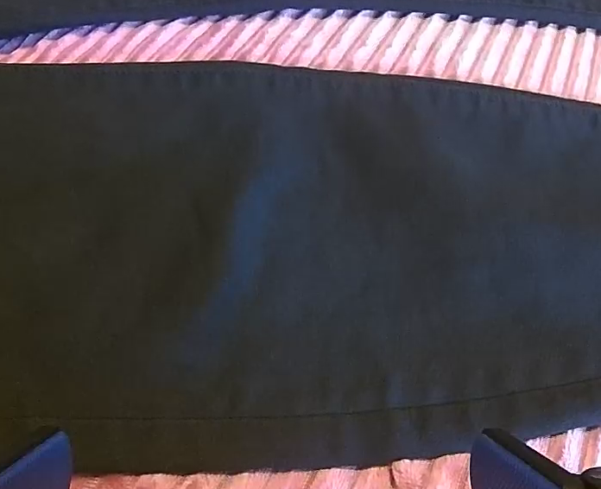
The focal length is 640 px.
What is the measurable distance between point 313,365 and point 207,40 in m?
0.250

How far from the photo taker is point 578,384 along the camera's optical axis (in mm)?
278

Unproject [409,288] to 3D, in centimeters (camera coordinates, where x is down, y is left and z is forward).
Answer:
(2.0, -5.1, 30.3)

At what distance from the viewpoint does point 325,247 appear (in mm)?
315

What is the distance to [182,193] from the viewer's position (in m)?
0.329

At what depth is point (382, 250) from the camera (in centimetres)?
31.6

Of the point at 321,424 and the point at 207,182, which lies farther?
the point at 207,182

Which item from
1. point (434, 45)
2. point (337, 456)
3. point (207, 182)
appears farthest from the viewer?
point (434, 45)

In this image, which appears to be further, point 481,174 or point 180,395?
point 481,174

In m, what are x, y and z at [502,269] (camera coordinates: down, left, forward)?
(0.011, -0.099, 0.313)

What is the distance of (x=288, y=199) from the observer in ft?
1.089

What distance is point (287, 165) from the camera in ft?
1.137

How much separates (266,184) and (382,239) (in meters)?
0.066

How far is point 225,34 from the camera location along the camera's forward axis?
17.03 inches

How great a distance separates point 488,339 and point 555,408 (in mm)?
44

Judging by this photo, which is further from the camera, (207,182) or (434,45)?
(434,45)

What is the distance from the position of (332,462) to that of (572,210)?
0.648ft

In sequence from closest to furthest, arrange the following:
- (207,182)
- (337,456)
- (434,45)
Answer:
(337,456), (207,182), (434,45)

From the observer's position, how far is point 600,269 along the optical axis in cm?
31.8

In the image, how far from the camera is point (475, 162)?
0.358m

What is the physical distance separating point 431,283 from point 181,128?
0.163 meters

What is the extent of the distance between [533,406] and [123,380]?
177mm

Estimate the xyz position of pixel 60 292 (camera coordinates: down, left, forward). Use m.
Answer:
(0.021, 0.110, 0.287)
